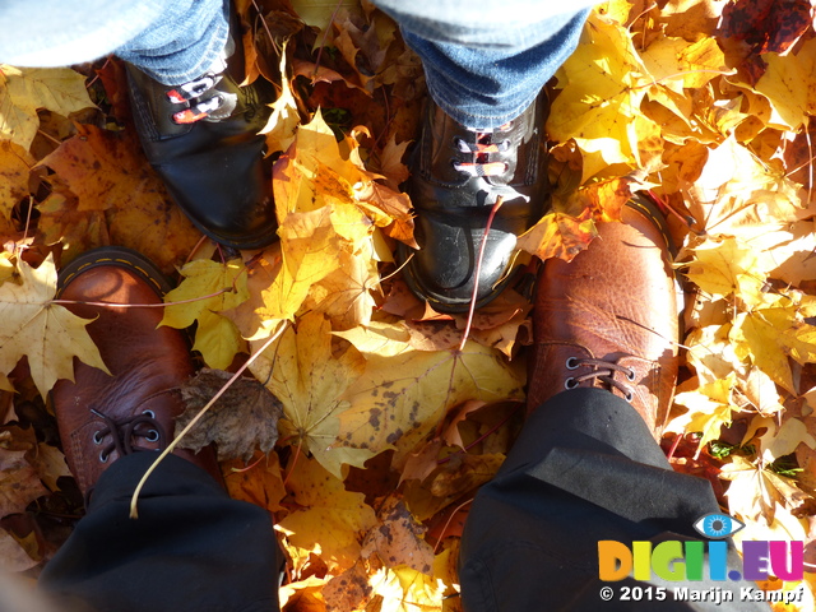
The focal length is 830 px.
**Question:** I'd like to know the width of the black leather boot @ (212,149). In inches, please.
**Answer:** Approx. 3.9 in

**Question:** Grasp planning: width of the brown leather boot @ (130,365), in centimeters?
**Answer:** Approx. 11.2 cm

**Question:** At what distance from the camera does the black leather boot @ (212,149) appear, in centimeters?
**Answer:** Approx. 63.6 cm

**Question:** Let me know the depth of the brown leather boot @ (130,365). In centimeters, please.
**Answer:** Approx. 66.2 cm

